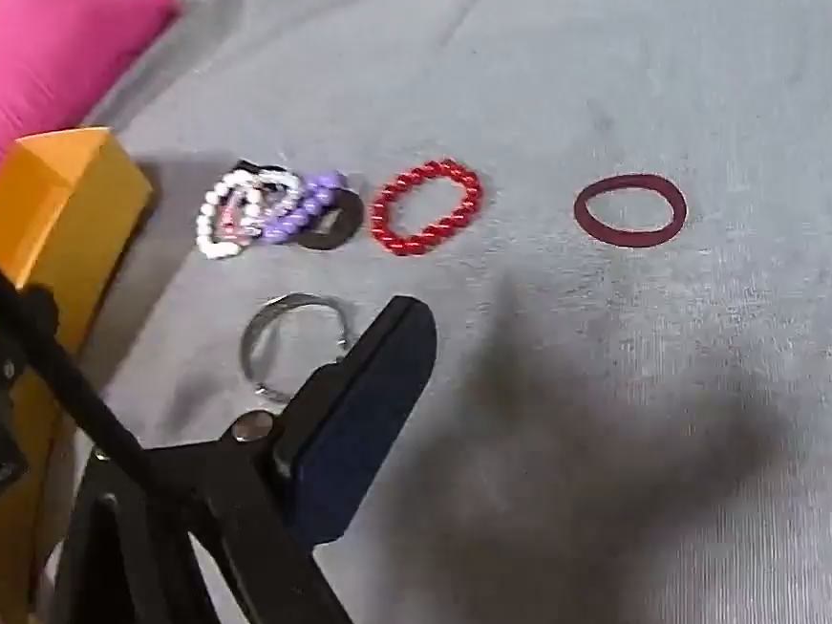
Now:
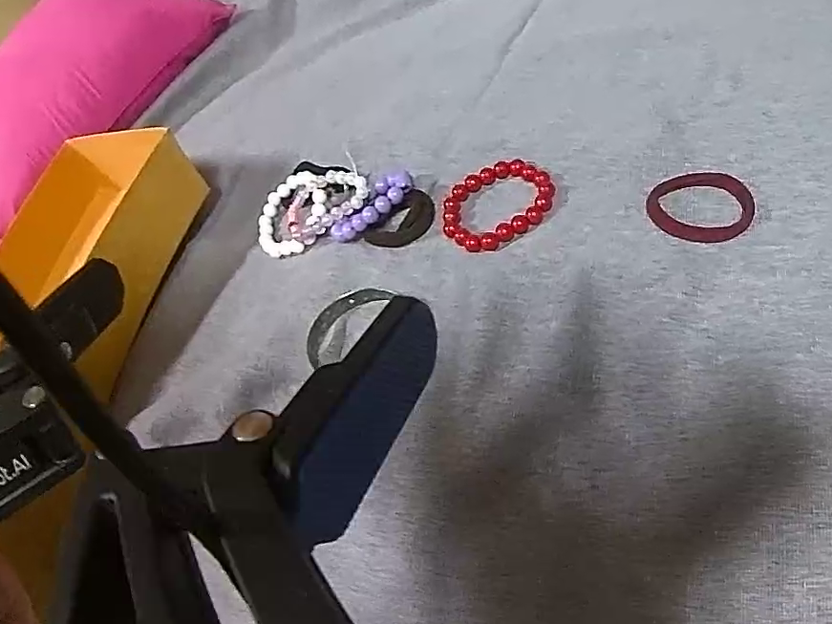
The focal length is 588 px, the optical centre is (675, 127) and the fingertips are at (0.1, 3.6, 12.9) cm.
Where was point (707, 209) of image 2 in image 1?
[637, 212]
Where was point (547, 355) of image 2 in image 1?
[468, 366]
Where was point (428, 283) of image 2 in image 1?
[354, 287]
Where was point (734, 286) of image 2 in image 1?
[660, 294]
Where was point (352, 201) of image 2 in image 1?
[284, 201]
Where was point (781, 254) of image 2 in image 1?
[711, 260]
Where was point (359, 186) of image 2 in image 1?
[292, 186]
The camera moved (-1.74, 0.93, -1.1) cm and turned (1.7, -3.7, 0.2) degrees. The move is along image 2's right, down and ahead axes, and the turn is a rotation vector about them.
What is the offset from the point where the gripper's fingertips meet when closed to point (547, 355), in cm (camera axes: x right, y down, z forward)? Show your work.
Match in image 1: (468, 366)
Lens distortion: too large to triangulate
Estimated depth ≈ 23.5 cm
Right of the camera ≈ -5.5 cm
Down from the camera ≈ 9.8 cm
Offset = (right, down, depth) − fingertips = (-5.5, 9.8, 23.5) − (0.1, 3.6, 12.9) = (-5.6, 6.2, 10.6) cm
If I closed now, would that point be between the fingertips? no
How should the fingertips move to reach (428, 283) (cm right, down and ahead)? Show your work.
Match in image 1: (354, 287)
Lens distortion: too large to triangulate
Estimated depth ≈ 27.0 cm
Right of the camera ≈ -12.4 cm
Down from the camera ≈ 7.8 cm
Offset = (right, down, depth) − fingertips = (-12.4, 7.8, 27.0) − (0.1, 3.6, 12.9) = (-12.5, 4.2, 14.1) cm
If I closed now, would that point be between the fingertips? no
